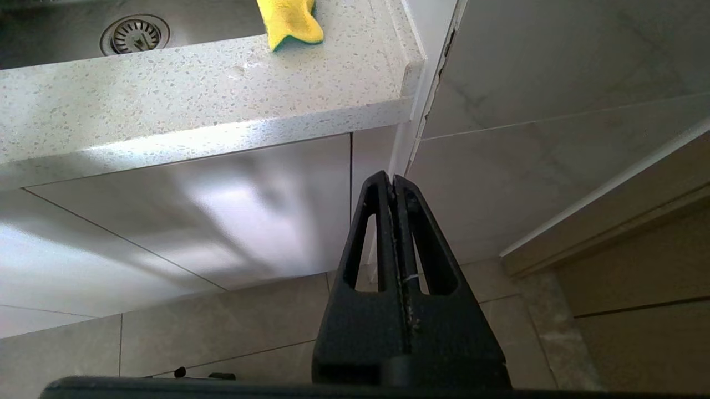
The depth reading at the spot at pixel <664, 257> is 80.0 centimetres.
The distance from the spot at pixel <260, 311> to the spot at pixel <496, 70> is 103.8 centimetres.
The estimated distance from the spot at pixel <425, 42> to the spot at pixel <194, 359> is 112.8 centimetres.
